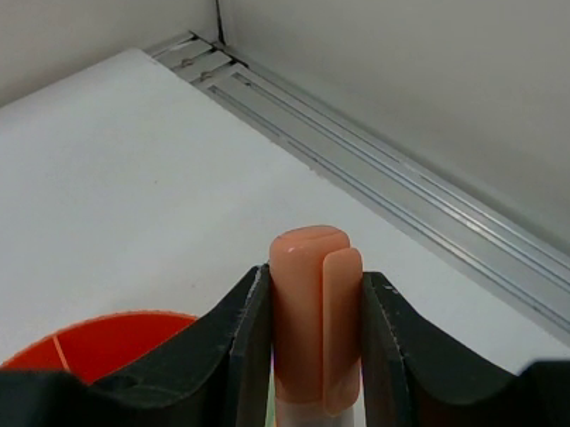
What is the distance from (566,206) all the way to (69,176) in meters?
0.387

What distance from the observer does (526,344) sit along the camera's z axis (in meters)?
0.332

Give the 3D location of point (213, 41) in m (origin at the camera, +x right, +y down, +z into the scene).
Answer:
(-0.081, -0.197, 0.639)

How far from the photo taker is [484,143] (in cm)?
45.3

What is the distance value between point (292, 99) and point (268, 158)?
0.358ft

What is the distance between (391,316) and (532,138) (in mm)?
364

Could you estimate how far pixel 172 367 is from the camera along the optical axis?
8.4 cm

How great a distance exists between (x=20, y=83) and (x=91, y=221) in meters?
0.180

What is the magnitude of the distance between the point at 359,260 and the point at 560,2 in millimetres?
308

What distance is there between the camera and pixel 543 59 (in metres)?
0.376

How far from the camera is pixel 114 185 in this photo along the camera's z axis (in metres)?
0.424

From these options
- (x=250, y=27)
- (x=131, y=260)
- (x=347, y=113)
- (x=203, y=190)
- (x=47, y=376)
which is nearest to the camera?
(x=47, y=376)

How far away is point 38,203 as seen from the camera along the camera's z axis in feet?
1.349

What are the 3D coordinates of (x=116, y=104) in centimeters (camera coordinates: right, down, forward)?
(-14.6, -9.4, 48.7)

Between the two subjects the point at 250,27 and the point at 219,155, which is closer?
the point at 219,155

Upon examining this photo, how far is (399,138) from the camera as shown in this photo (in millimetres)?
515

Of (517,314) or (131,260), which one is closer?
(517,314)

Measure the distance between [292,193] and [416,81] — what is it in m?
0.153

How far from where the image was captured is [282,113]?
51.2 centimetres

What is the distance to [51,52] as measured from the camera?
1.639 feet

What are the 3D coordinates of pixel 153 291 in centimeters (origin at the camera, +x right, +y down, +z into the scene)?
(-8.4, 5.0, 36.2)

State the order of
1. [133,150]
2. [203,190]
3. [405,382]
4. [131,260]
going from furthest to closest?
1. [133,150]
2. [203,190]
3. [131,260]
4. [405,382]

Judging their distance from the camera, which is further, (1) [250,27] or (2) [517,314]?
(1) [250,27]
